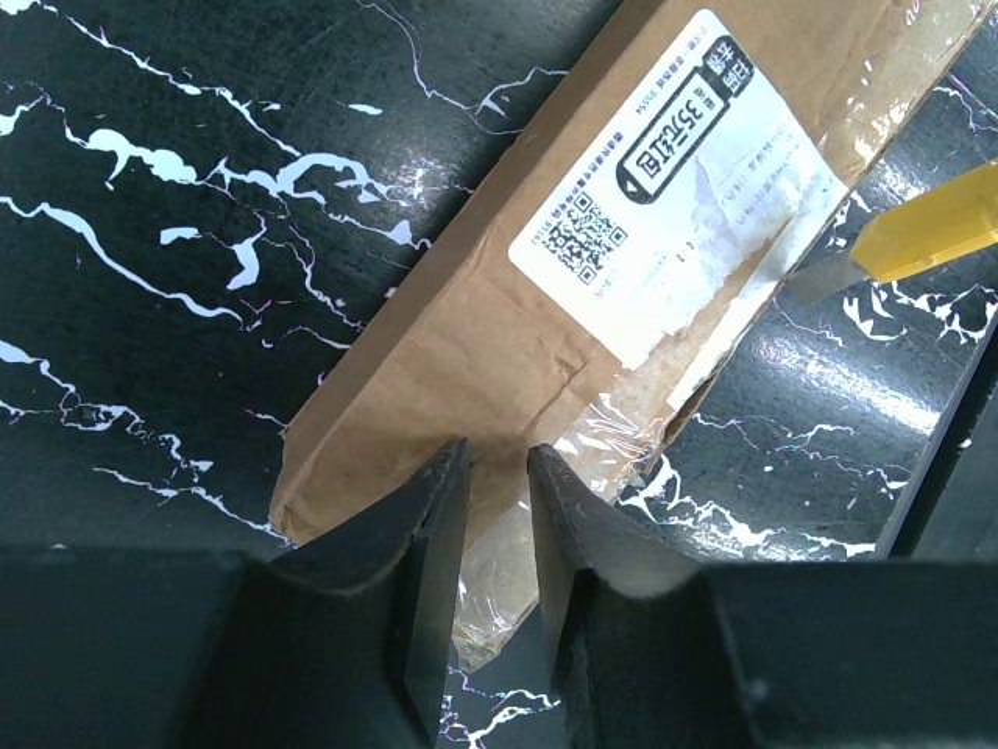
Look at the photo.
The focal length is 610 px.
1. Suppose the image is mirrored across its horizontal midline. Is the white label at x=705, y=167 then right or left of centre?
right
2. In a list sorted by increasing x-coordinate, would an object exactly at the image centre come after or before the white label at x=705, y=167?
before
